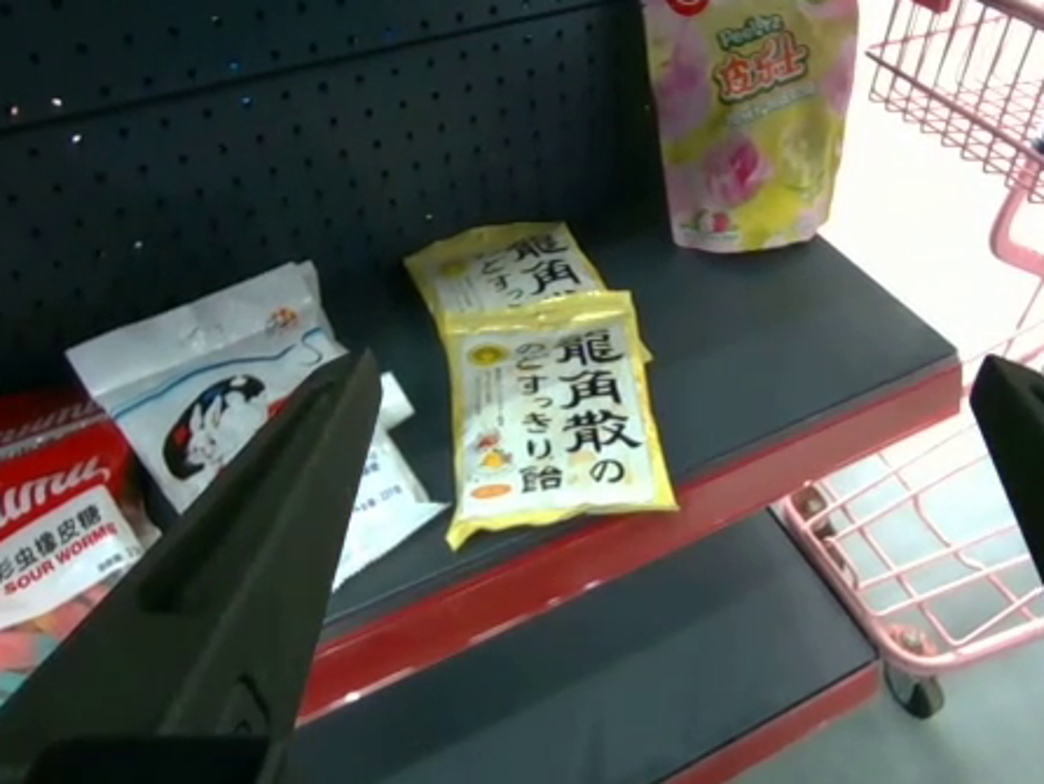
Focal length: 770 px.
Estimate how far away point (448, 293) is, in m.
0.560
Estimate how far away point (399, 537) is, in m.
0.428
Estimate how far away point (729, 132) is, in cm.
57.0
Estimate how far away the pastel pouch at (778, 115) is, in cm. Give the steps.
True span ≈ 14.5 cm
Opposite edges: (658, 115), (843, 115)
Apparent span = 843 - 658 = 185 px
Distance = focal length · true span / apparent span = 770 · 14.5 / 185 = 60.4 cm
